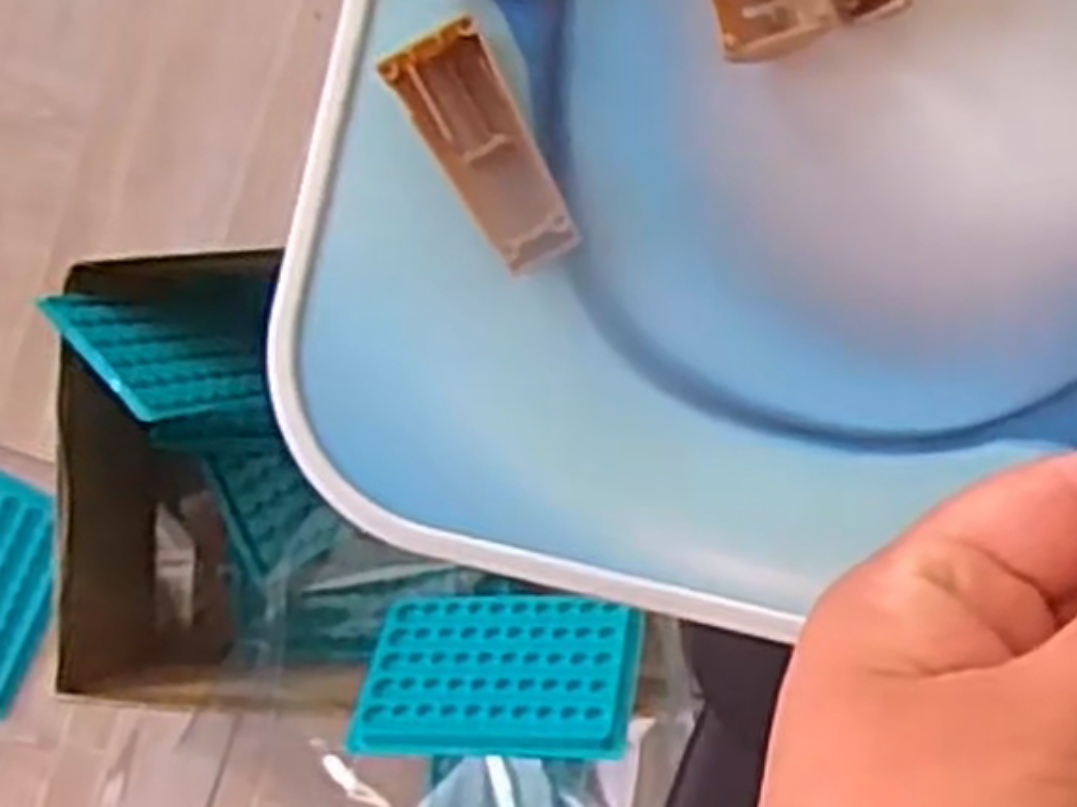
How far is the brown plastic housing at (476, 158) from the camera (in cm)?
27.7
